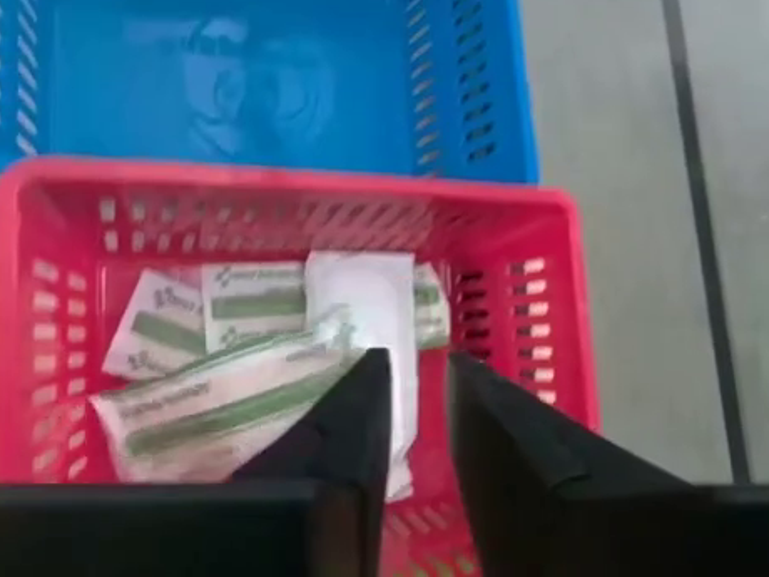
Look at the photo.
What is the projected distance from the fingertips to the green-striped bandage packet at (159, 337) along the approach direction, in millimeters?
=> 53 mm
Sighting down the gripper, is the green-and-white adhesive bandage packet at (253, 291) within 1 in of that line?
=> no
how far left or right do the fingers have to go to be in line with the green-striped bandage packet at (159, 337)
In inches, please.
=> left 2.9 in
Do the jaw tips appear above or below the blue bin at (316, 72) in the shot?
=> below
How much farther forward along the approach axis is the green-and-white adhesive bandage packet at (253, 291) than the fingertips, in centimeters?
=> 6.9 cm
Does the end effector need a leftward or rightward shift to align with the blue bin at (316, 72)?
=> left
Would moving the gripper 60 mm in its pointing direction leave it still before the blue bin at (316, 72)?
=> yes
